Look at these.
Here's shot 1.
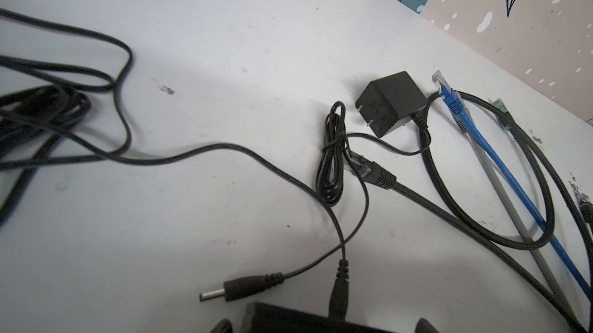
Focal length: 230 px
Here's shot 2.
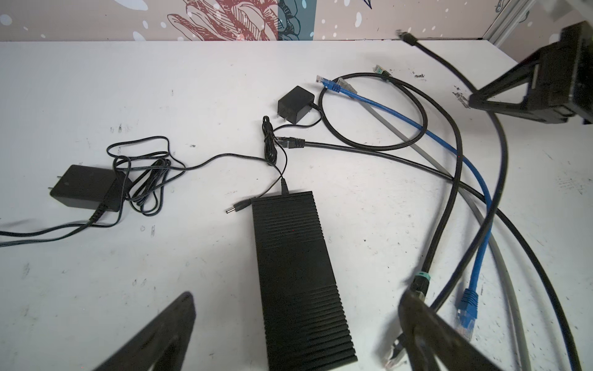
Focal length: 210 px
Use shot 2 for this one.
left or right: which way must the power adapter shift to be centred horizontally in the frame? right
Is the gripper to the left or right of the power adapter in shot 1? left
